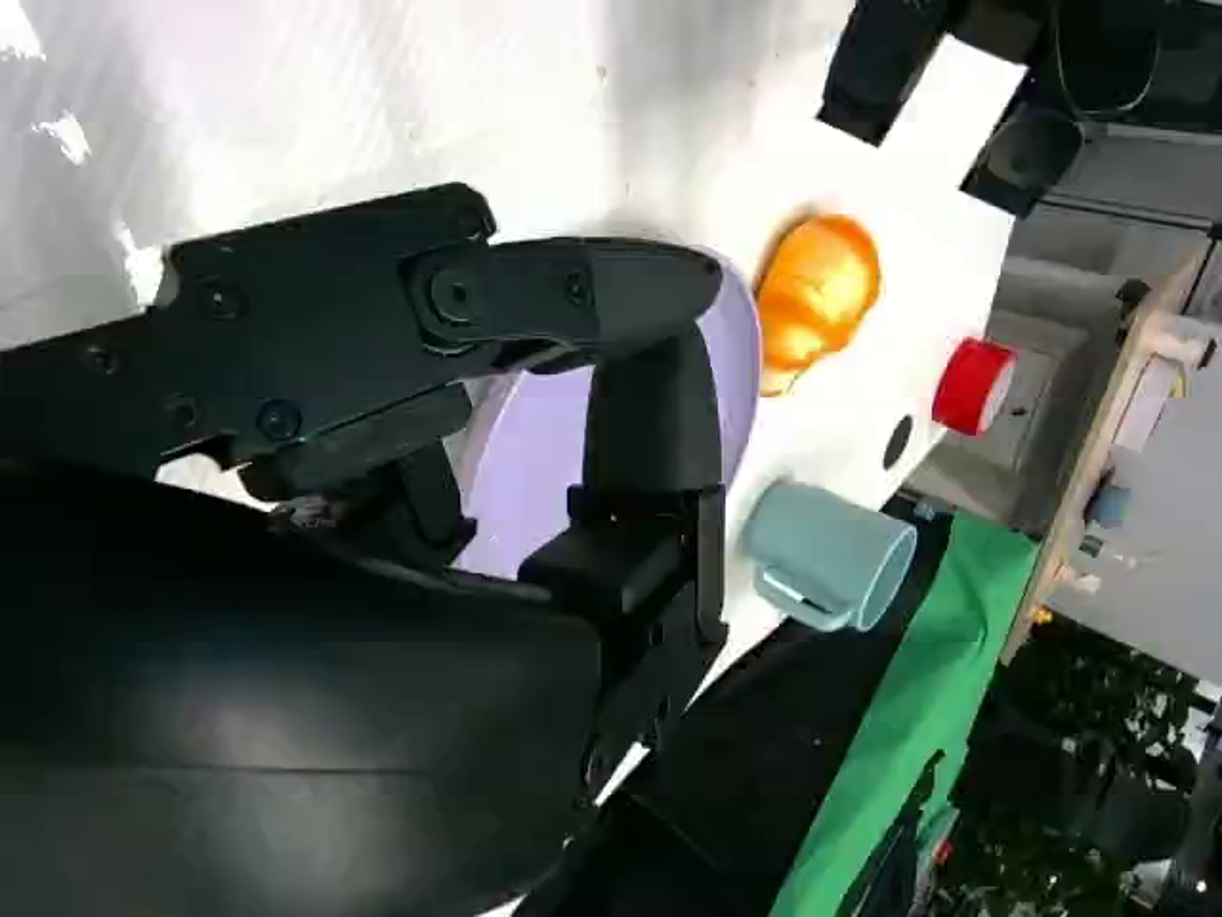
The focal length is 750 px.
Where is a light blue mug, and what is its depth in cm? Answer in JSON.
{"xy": [833, 558], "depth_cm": 48.2}
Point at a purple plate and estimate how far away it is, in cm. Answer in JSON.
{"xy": [520, 463], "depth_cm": 30.7}
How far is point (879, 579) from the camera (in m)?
0.515
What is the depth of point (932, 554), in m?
1.119
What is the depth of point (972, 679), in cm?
112.6
